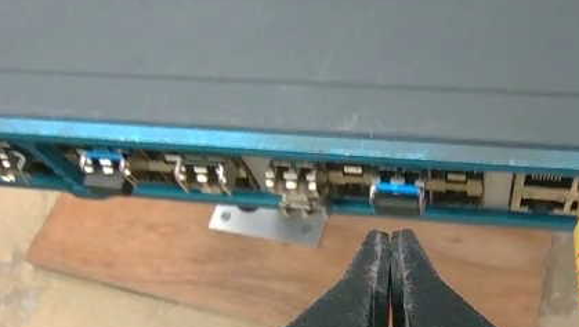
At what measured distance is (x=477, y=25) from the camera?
6.14 inches

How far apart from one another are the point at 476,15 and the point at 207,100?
75mm

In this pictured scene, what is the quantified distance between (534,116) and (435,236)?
0.304 m

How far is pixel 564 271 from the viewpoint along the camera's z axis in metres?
0.392

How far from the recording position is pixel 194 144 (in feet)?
0.521

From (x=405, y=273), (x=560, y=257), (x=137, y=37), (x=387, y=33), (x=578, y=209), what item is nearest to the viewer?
(x=405, y=273)

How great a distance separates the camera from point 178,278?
501 mm

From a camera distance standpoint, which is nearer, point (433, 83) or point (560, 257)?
point (433, 83)

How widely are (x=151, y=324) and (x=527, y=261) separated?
30.0 cm

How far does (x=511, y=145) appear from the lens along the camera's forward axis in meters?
0.136

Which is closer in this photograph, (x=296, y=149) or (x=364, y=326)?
(x=364, y=326)

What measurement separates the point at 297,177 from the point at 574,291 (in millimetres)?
306

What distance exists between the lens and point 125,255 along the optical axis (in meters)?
0.533

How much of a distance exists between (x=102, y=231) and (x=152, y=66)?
40.8cm

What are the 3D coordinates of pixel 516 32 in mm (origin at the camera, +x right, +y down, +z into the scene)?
(60, -35, 152)

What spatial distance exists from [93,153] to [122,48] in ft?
0.104

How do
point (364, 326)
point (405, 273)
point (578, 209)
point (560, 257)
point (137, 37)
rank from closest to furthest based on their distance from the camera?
point (364, 326) < point (405, 273) < point (578, 209) < point (137, 37) < point (560, 257)

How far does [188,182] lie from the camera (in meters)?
0.171

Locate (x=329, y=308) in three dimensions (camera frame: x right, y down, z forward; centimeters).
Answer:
(0.7, 2.4, 9.9)

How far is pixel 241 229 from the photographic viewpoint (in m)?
0.497

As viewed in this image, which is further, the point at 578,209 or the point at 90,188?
the point at 90,188

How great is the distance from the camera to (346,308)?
99 millimetres

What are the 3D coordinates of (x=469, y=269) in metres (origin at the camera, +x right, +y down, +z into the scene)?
(0.127, 0.075, 0.408)
